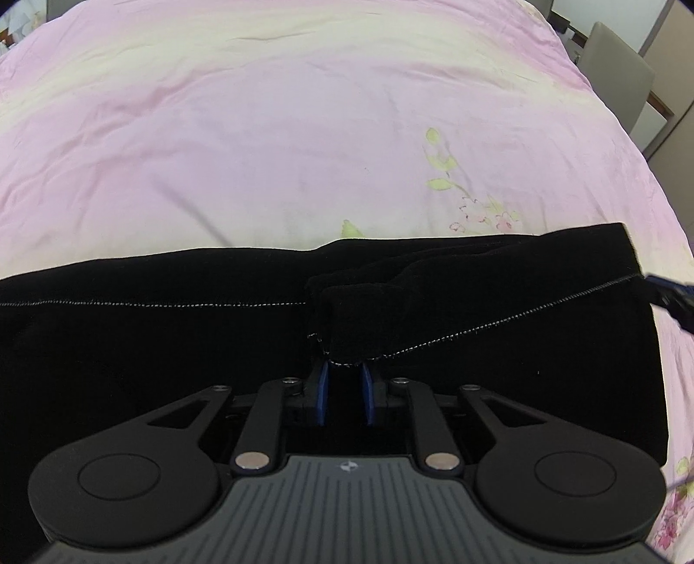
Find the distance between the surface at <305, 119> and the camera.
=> Approximately 0.271 metres.
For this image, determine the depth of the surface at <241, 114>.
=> Approximately 0.267 metres.
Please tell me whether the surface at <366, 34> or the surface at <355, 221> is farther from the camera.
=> The surface at <366, 34>.
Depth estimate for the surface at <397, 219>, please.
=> Approximately 0.236 metres.
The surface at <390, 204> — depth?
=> Approximately 0.241 metres.
